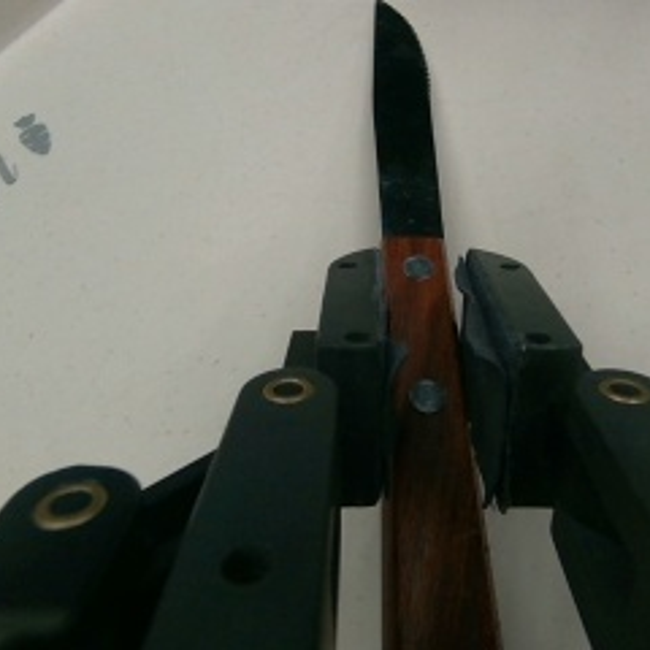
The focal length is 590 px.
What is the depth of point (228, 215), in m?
0.147
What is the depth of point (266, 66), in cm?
17.3
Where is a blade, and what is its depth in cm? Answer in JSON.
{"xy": [402, 115], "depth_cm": 14.7}
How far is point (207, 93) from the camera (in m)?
0.170
